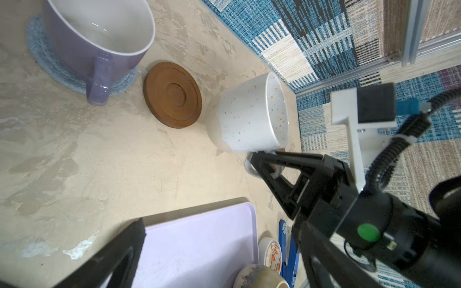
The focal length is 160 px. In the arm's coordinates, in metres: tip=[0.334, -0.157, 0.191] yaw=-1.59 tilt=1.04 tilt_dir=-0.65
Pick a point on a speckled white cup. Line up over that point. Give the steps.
Speckled white cup: at (249, 117)
Going straight down, the gripper lands at: (124, 212)
Error right in the image ≈ 0.065 m
Error up in the image ≈ 0.095 m
Image right, in the arm's axes = (cos(yaw), sin(yaw)) = (cos(-1.59), sin(-1.59)) = (-0.019, -1.000)
Image up, in the arm's axes = (-sin(yaw), cos(yaw)) = (1.000, -0.019)
Move = error right · image right + error up · image up = 0.065 · (-0.019, -1.000) + 0.095 · (1.000, -0.019) = (0.094, -0.067) m
Goal = tip + move = (0.334, -0.157) + (0.094, -0.067) = (0.428, -0.224) m
Distance to move = √(0.094² + (-0.067)²) = 0.115 m
Lined up before moving (within 0.02 m)? 0.115 ≥ 0.02, so no
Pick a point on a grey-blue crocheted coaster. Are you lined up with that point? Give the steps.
Grey-blue crocheted coaster: at (50, 67)
Going straight down, the gripper lands at: (124, 212)
Error right in the image ≈ -0.101 m
Error up in the image ≈ 0.145 m
Image right, in the arm's axes = (cos(yaw), sin(yaw)) = (cos(-1.59), sin(-1.59)) = (-0.019, -1.000)
Image up, in the arm's axes = (-sin(yaw), cos(yaw)) = (1.000, -0.019)
Move = error right · image right + error up · image up = -0.101 · (-0.019, -1.000) + 0.145 · (1.000, -0.019) = (0.147, 0.098) m
Goal = tip + move = (0.334, -0.157) + (0.147, 0.098) = (0.481, -0.059) m
Distance to move = √(0.147² + 0.098²) = 0.177 m
Lined up (within 0.02 m)? 0.177 ≥ 0.02, so no
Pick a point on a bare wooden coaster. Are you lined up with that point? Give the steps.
Bare wooden coaster: at (173, 95)
Going straight down, the gripper lands at: (124, 212)
Error right in the image ≈ 0.046 m
Error up in the image ≈ 0.175 m
Image right, in the arm's axes = (cos(yaw), sin(yaw)) = (cos(-1.59), sin(-1.59)) = (-0.019, -1.000)
Image up, in the arm's axes = (-sin(yaw), cos(yaw)) = (1.000, -0.019)
Move = error right · image right + error up · image up = 0.046 · (-0.019, -1.000) + 0.175 · (1.000, -0.019) = (0.174, -0.049) m
Goal = tip + move = (0.334, -0.157) + (0.174, -0.049) = (0.508, -0.206) m
Distance to move = √(0.174² + (-0.049)²) = 0.181 m
Lined up (within 0.02 m)? 0.181 ≥ 0.02, so no
